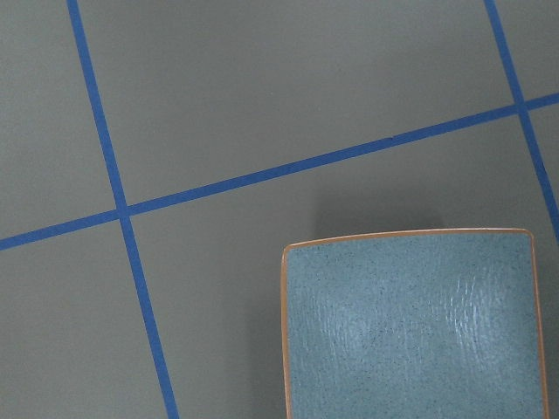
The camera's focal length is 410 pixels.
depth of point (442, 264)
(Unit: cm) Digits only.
33.6
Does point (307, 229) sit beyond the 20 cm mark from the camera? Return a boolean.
True
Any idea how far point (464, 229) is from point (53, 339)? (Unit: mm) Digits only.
385
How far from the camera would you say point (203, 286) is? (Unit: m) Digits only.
0.389
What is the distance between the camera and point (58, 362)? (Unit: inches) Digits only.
15.1
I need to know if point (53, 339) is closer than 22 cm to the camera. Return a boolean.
False
